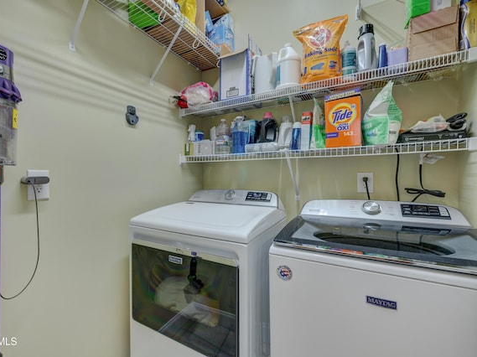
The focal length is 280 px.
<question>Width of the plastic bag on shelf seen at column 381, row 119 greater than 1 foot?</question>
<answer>nope</answer>
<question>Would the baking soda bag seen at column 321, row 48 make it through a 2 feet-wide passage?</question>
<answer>yep</answer>
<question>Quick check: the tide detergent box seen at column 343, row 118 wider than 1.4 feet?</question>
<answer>nope</answer>
